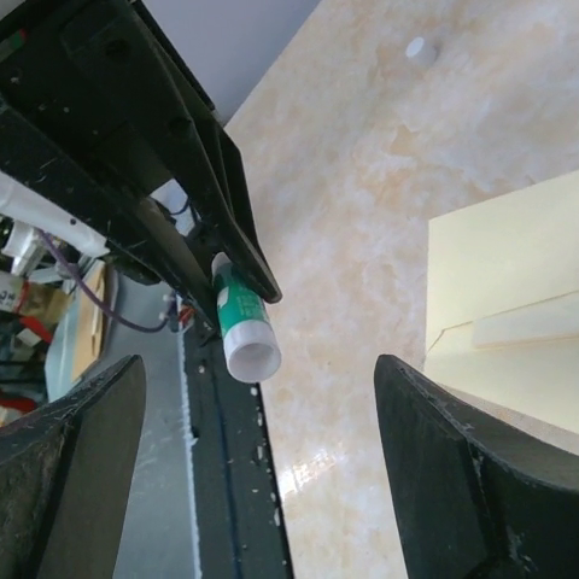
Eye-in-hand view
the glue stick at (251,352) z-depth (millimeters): 184
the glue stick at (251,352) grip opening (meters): 0.017
